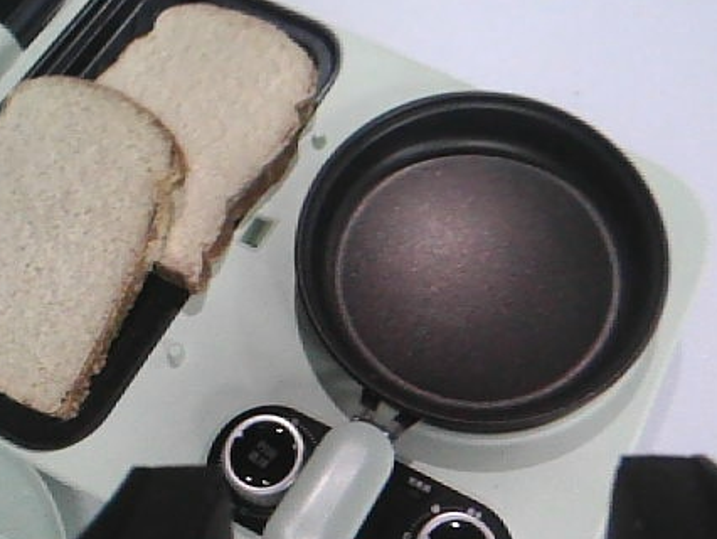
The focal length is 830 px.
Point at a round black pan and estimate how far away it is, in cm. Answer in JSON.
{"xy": [483, 263], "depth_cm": 38.4}
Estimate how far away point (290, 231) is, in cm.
38.3
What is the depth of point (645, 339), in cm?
34.6
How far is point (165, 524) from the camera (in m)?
0.10
